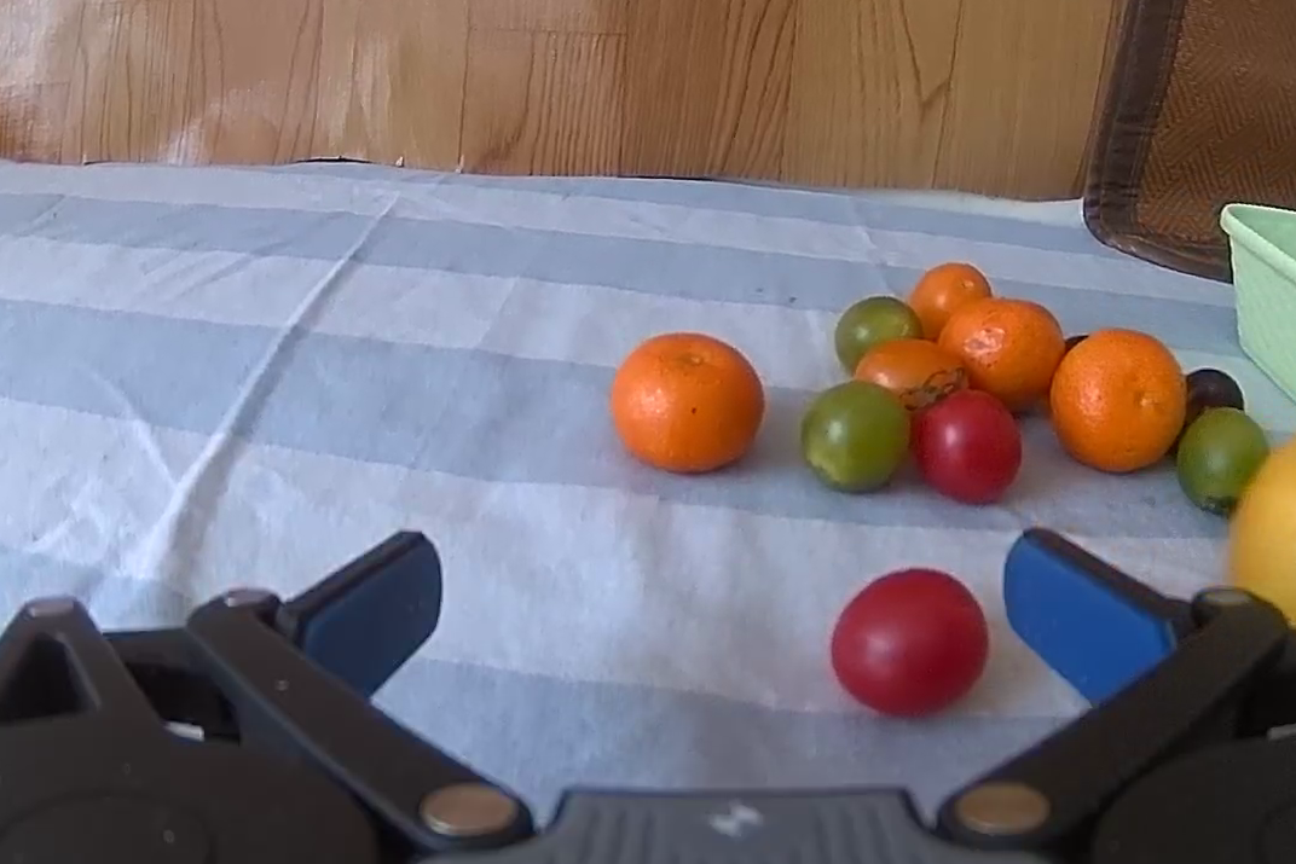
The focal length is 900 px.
Trimming the image upward from its lower edge, which of the orange at pixel (688, 402) or the red tomato at pixel (909, 642) is the last to be trimmed off?
The orange

If the red tomato at pixel (909, 642) started tipping sideways toward the orange at pixel (688, 402), which side of the red tomato at pixel (909, 642), right or left as the camera sees it, would need a brace?
Left

If a vertical line is drawn on the image halfway between the red tomato at pixel (909, 642) and the orange at pixel (688, 402), is the red tomato at pixel (909, 642) to its right or left?
Right

